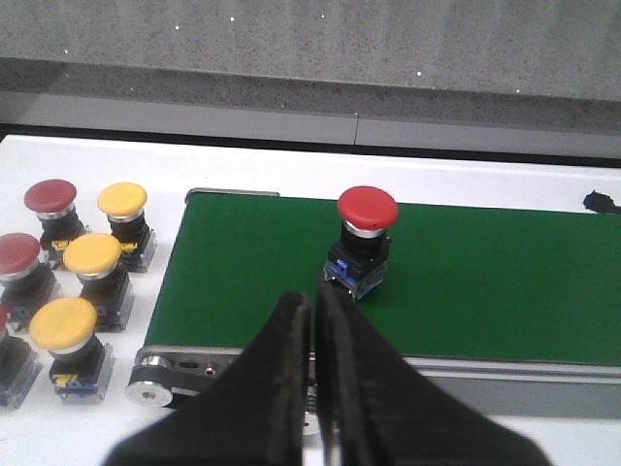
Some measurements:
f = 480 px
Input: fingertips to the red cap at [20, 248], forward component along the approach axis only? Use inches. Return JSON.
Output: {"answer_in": 8.8}
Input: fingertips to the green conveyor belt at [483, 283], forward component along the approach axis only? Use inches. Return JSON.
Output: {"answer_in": 8.5}
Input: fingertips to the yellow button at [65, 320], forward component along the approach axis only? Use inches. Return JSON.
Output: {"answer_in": 6.6}
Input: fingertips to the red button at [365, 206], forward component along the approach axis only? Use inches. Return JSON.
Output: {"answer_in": 7.1}
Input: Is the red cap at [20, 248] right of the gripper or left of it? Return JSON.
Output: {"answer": "left"}
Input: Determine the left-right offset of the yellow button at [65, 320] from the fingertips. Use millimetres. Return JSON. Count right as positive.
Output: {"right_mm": -153}
